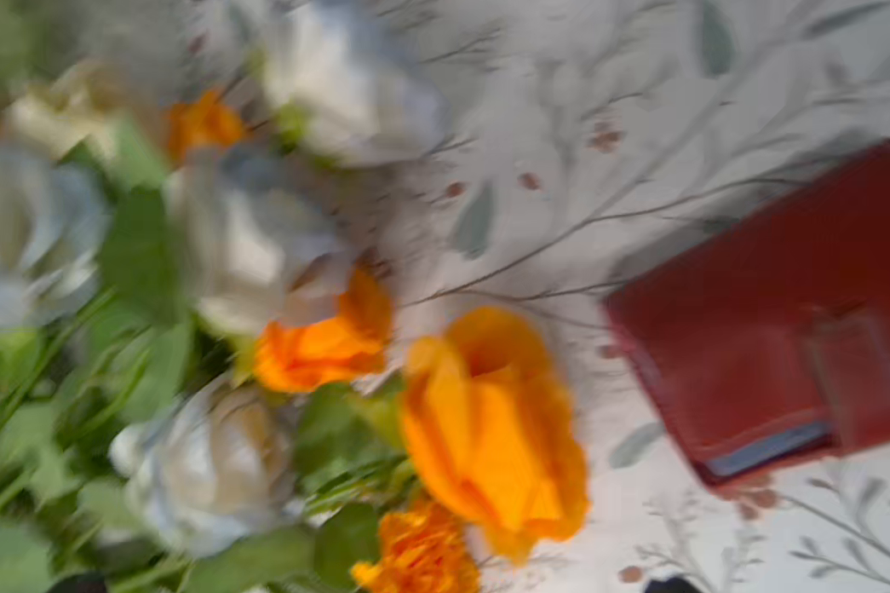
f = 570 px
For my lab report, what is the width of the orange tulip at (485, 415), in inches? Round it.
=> The orange tulip at (485, 415): about 2 inches.
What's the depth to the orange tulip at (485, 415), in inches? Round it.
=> That's 7 inches.
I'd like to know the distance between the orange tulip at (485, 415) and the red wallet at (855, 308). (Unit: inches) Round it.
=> That's roughly 5 inches.
